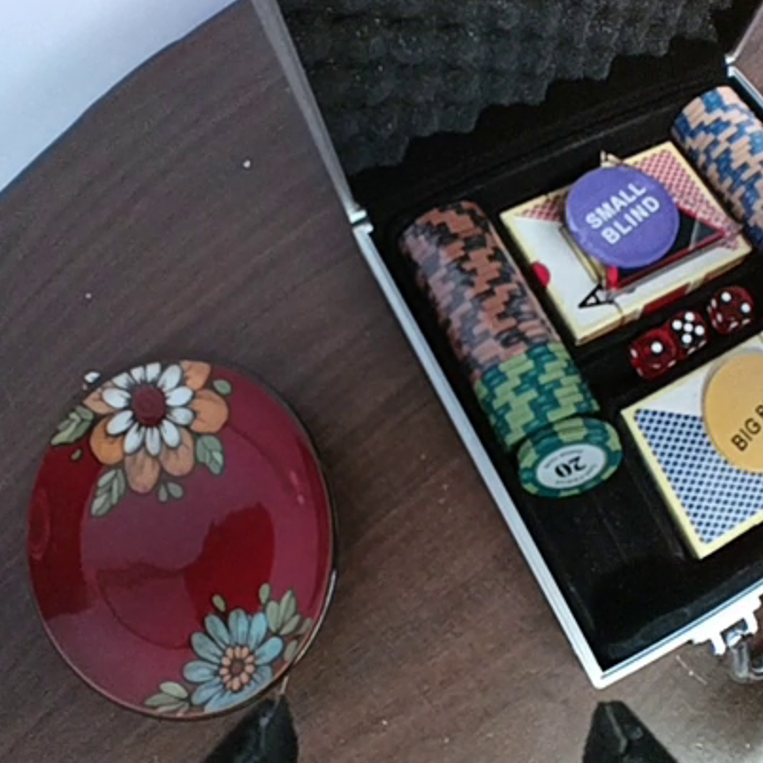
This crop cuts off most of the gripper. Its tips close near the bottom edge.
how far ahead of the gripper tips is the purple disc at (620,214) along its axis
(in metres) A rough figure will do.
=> Roughly 0.19 metres
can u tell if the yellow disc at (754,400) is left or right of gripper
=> Right
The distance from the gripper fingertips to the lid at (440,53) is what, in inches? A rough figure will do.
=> Roughly 8 inches
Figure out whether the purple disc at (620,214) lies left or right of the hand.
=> Right
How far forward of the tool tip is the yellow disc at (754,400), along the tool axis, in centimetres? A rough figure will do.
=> Roughly 14 centimetres
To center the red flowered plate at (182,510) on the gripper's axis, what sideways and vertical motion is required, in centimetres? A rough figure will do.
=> Left: 11 centimetres, then down: 6 centimetres
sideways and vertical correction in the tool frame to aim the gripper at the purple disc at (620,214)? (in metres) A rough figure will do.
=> Right: 0.07 metres, then up: 0.06 metres
